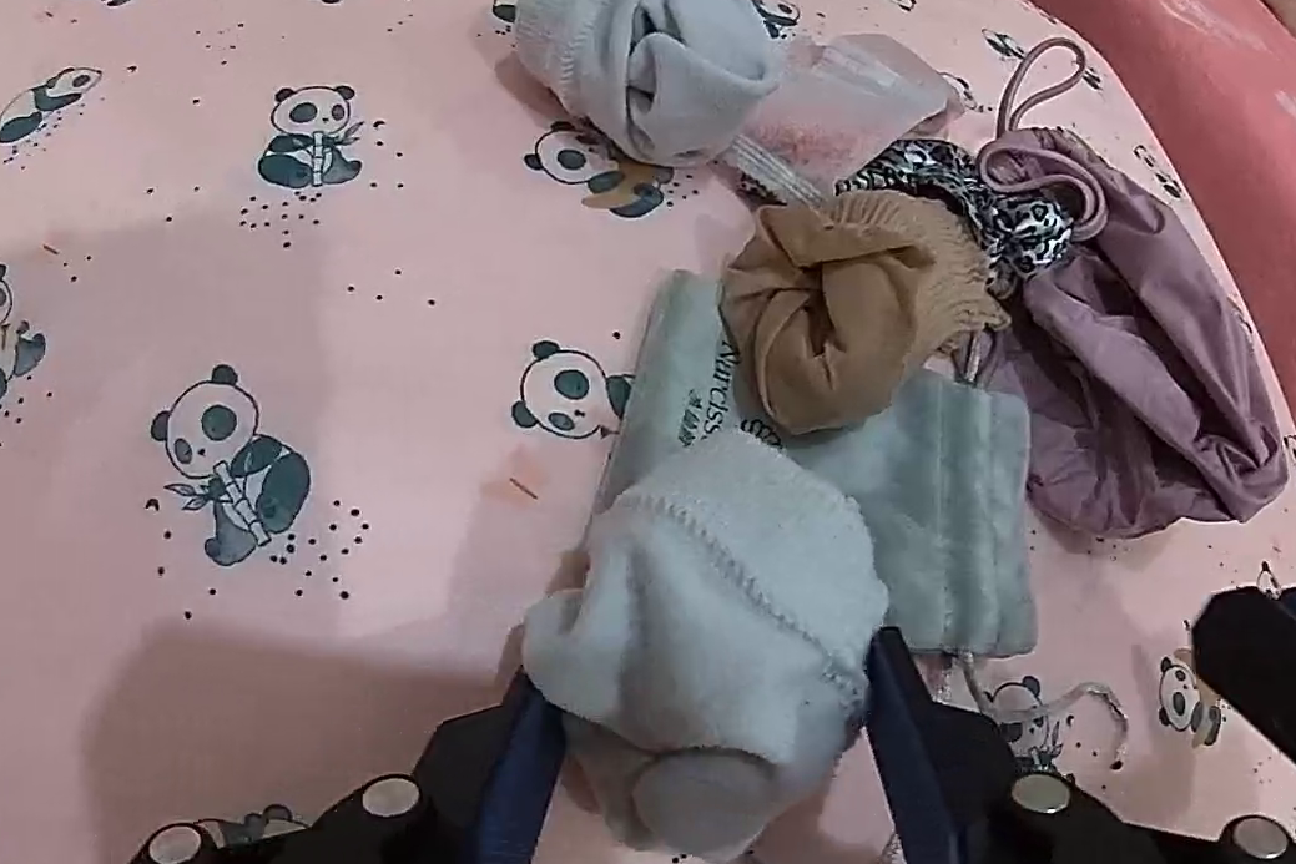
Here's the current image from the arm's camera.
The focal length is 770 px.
In reality, the white cloth seen at 705,652 is 55 mm wide.
The white cloth seen at 705,652 has a depth from the camera of 96 mm.
